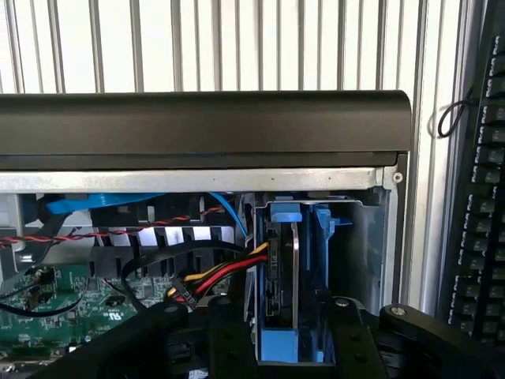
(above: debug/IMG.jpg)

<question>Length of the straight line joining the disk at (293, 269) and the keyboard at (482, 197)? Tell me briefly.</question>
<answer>Close to 23.6 centimetres.</answer>
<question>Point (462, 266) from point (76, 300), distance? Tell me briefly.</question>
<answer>40.4 centimetres or so.</answer>
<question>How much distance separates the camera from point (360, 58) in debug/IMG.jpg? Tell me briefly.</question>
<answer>I'd say 31.5 centimetres.</answer>
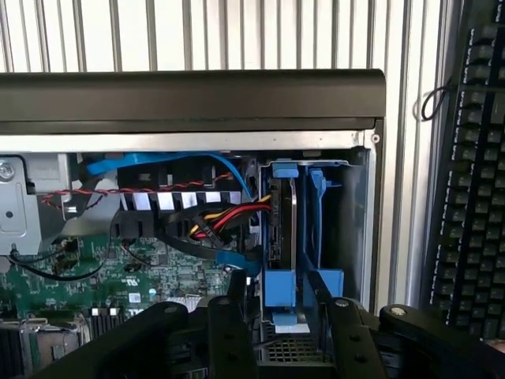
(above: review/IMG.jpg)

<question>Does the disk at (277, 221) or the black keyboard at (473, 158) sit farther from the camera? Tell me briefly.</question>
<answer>The black keyboard sits farther back.</answer>
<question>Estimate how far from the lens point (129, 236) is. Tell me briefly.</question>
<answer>That's 27.7 centimetres.</answer>
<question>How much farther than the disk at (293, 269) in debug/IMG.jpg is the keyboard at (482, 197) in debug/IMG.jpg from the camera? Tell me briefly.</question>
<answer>Depth difference is 12.0 centimetres.</answer>
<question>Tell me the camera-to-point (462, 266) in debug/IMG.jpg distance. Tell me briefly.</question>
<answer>It's about 31.6 centimetres away.</answer>
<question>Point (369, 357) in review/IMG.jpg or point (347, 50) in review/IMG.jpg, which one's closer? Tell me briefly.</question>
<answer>Should be point (369, 357) in review/IMG.jpg.</answer>
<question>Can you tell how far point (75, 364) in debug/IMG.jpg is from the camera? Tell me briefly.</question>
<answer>7.2 centimetres.</answer>
